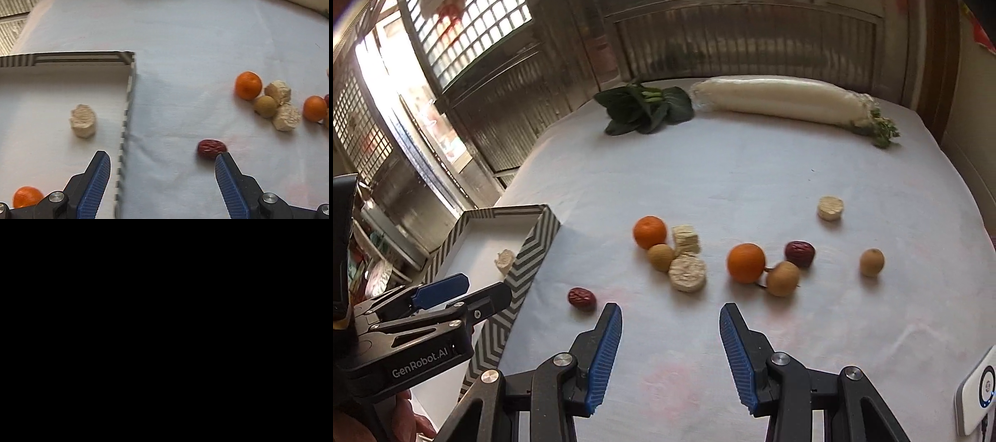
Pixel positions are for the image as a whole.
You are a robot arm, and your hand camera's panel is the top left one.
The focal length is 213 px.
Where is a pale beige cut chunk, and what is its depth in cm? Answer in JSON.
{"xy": [82, 120], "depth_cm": 19.3}
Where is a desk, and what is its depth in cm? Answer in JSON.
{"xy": [199, 46], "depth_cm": 27.4}
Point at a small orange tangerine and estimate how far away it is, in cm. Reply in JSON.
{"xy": [27, 196], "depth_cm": 14.4}
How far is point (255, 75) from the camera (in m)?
0.222
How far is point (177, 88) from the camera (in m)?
0.238
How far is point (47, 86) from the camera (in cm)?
23.3
